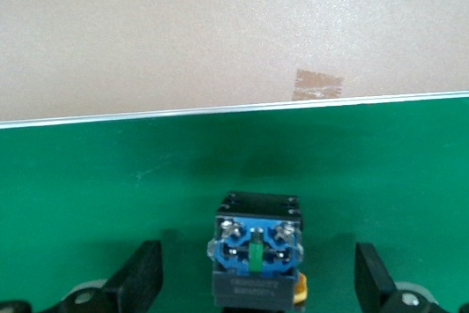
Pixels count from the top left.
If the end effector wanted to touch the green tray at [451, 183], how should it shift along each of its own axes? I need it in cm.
8.4 to the right, 3.7 up, 1.3 back
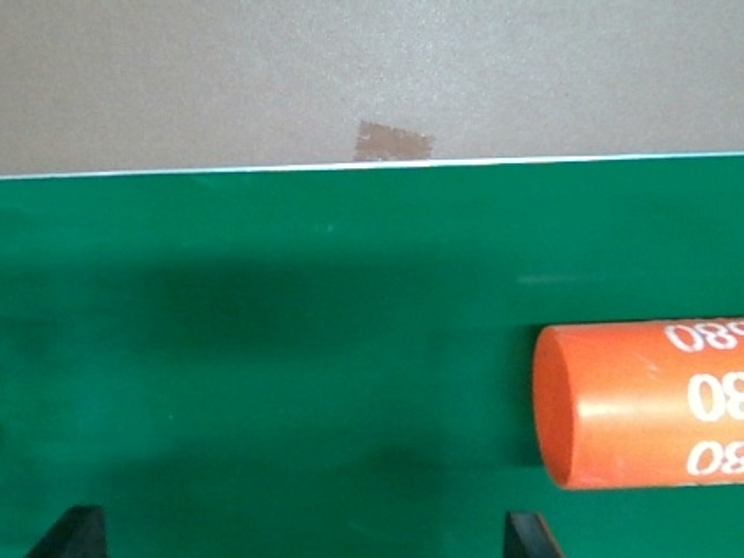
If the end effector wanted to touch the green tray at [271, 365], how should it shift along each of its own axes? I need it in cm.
1.5 to the left, 2.9 up, 4.7 forward
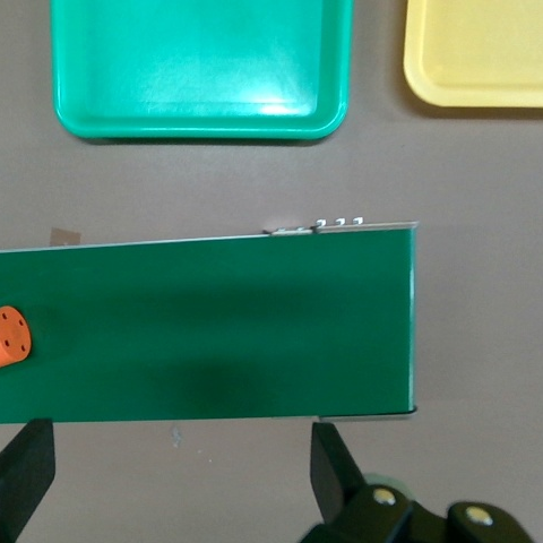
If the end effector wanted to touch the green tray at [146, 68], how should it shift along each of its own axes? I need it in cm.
4.9 to the left, 21.6 up, 25.5 forward
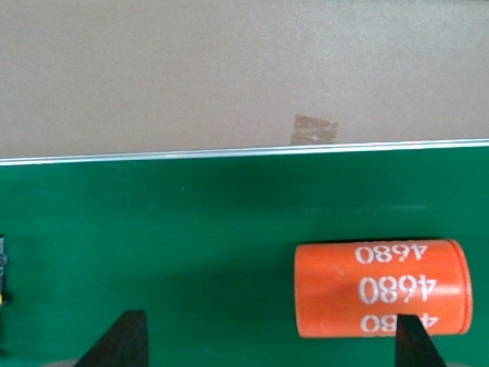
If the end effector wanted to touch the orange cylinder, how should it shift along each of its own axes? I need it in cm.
3.4 to the right, 0.1 up, 3.7 forward
